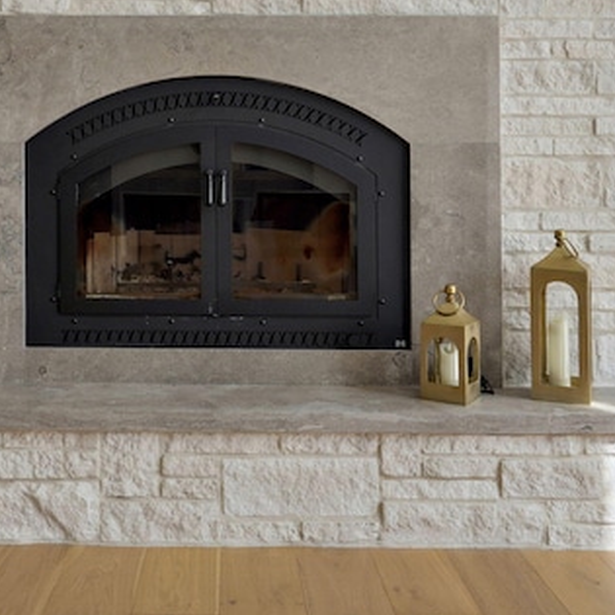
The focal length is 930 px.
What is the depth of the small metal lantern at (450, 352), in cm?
237.3
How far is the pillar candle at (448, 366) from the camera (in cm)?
236.1
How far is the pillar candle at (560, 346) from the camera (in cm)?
240.8
